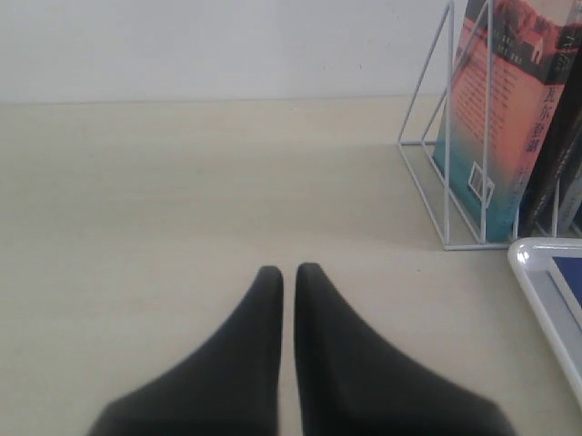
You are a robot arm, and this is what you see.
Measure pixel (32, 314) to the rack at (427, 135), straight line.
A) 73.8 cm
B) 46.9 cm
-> B
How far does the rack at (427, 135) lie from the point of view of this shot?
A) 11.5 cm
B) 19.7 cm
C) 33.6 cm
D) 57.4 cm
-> D
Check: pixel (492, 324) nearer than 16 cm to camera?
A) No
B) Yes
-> A
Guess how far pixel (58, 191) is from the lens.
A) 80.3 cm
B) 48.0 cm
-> B
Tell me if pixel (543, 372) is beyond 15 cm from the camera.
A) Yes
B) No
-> A
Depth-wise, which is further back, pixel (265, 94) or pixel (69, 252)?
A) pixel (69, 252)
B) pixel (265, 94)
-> B
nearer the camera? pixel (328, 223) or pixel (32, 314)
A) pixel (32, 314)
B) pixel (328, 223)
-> A
